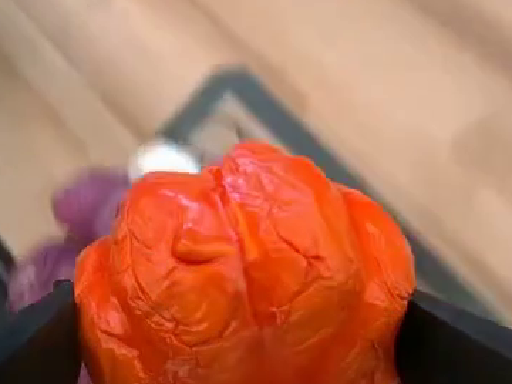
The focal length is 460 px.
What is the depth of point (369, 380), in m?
0.095
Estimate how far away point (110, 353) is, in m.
0.088
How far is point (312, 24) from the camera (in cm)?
40.4
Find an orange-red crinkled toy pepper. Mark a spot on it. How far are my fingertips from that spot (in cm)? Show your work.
Where the fingertips would meet: pixel (242, 300), depth: about 10.9 cm
Orange-red crinkled toy pepper: pixel (242, 303), depth: about 8.3 cm
Forward = object depth - fingertip depth = 8.3 - 10.9 = -2.6 cm
Right of the fingertips: about -0.3 cm
Down from the fingertips: about -0.4 cm
Total distance = sqrt(forward^2 + right^2 + down^2) = sqrt((-2.6)^2 + (-0.3)^2 + (-0.4)^2) = 2.6 cm
